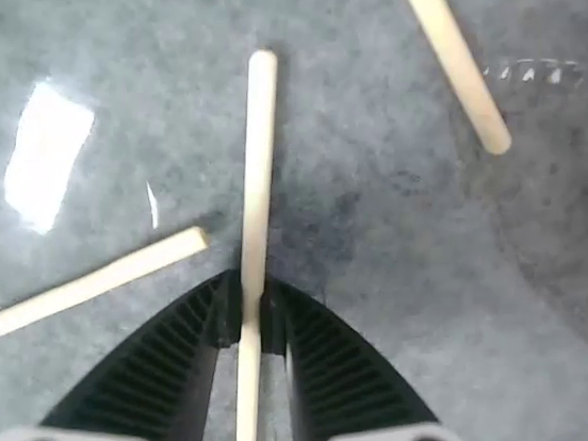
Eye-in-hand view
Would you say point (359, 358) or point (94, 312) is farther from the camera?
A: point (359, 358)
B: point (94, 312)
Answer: B
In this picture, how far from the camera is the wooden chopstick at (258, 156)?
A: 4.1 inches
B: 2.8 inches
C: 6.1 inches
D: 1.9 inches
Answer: A
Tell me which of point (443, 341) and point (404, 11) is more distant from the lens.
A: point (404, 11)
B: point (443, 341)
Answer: B
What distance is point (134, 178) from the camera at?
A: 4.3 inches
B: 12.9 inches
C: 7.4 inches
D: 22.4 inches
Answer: A
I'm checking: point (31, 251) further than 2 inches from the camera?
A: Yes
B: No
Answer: A
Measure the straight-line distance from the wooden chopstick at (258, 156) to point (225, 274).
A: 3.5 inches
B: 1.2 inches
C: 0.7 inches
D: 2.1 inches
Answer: B
